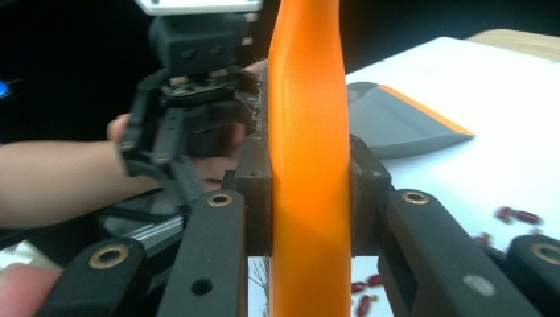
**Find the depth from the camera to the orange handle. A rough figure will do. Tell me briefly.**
7 cm from the camera.

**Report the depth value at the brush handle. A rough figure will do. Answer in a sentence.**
The brush handle sits about 7 cm away.

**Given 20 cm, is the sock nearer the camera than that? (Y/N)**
This photo doesn't show any sock.

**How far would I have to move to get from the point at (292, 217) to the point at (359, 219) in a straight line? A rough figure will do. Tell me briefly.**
Looks like 2 cm.

